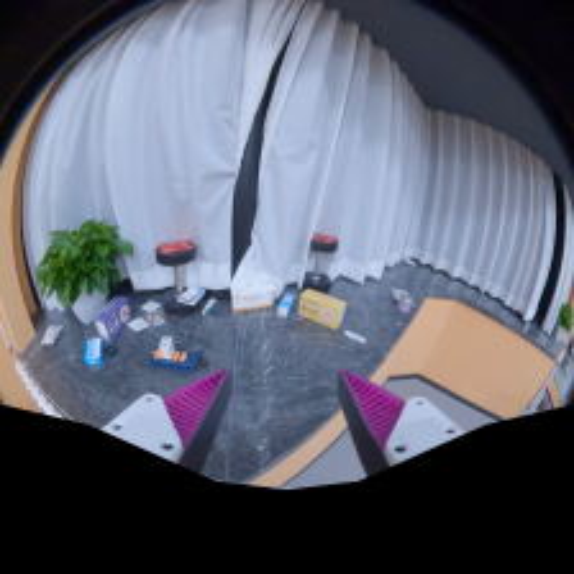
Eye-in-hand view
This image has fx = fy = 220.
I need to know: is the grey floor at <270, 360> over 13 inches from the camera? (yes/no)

Yes

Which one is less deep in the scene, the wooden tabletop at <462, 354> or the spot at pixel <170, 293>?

spot at pixel <170, 293>

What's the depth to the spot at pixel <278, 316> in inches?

35.5

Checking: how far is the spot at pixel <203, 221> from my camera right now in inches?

29.0

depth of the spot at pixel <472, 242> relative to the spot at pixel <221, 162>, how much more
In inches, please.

29.6

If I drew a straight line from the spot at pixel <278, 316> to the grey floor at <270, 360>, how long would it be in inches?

9.8

